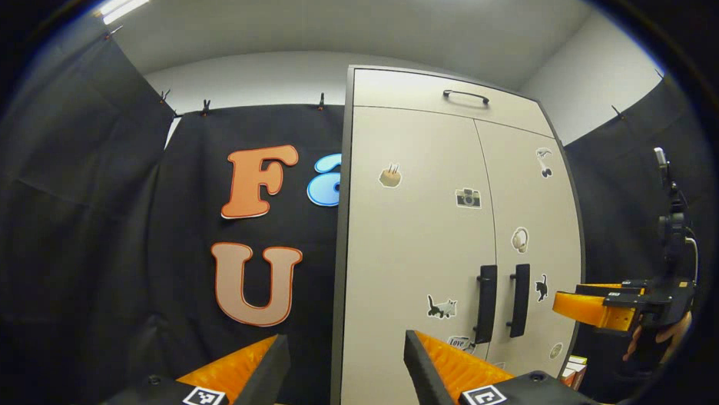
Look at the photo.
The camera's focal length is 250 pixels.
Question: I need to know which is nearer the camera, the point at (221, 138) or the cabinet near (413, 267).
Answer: The cabinet near (413, 267)

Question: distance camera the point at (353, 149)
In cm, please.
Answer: 42.9 cm

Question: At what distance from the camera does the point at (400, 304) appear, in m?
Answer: 0.339 m

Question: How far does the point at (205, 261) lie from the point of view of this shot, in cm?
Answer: 70.8 cm

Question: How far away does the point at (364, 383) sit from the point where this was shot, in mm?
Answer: 290 mm

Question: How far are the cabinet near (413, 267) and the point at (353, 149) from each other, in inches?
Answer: 9.8 in

